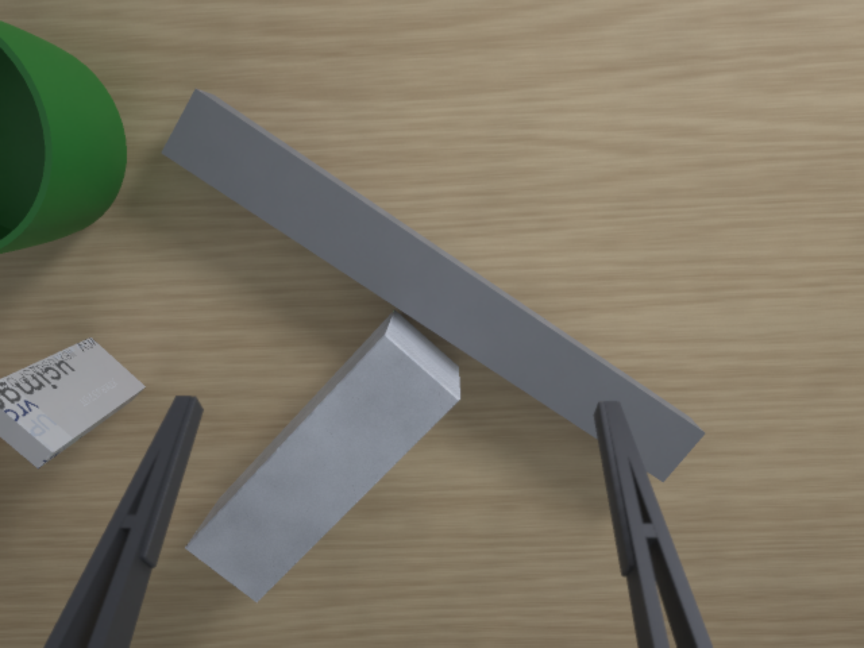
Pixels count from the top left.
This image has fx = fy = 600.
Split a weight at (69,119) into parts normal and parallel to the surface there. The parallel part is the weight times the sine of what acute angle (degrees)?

89 degrees.

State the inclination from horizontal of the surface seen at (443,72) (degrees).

0 degrees.

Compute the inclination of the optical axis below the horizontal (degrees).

76 degrees.

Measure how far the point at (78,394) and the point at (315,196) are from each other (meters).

0.140 metres.

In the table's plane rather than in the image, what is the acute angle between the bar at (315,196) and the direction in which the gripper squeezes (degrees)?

34 degrees.

